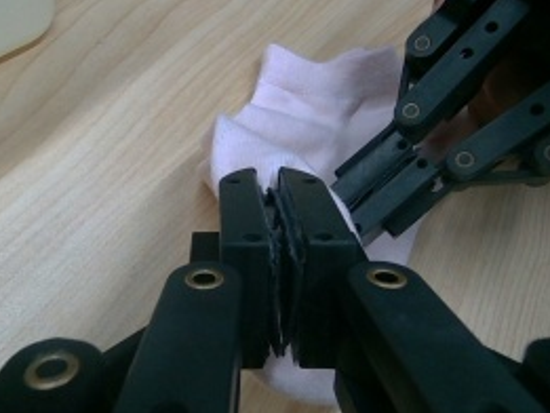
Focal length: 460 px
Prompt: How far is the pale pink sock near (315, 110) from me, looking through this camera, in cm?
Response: 20.3

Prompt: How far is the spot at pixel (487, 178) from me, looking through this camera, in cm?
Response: 14.5

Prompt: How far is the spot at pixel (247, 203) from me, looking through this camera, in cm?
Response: 10.1

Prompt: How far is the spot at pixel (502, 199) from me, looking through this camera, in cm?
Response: 20.8

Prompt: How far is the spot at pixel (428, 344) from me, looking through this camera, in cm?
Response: 6.2

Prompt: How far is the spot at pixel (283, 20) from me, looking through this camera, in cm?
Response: 24.6

